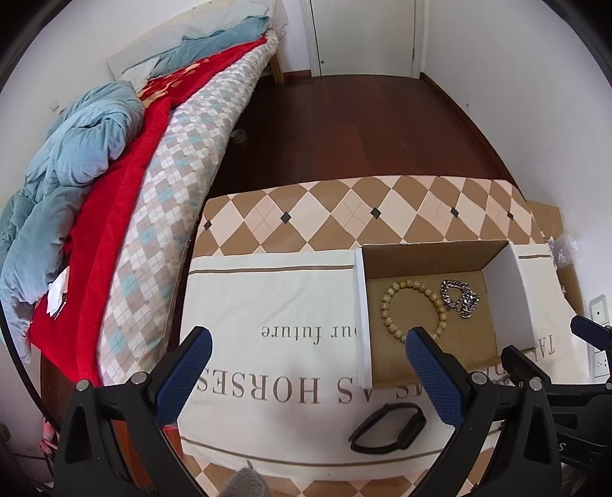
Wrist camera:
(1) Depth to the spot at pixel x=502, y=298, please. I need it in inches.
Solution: 8in from the camera.
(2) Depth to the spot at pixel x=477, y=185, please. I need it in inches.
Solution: 12in from the camera.
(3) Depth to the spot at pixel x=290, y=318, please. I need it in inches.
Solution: 10in from the camera.
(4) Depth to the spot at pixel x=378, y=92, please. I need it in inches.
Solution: 51in from the camera.
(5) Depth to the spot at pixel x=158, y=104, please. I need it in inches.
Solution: 18in from the camera.
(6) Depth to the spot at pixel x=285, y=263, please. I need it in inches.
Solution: 11in from the camera.
